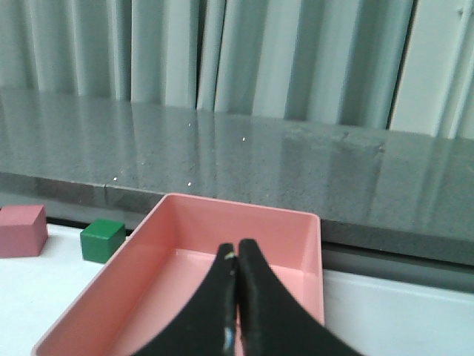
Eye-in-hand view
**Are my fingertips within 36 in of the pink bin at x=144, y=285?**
yes

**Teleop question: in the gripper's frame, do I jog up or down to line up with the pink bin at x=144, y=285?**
down

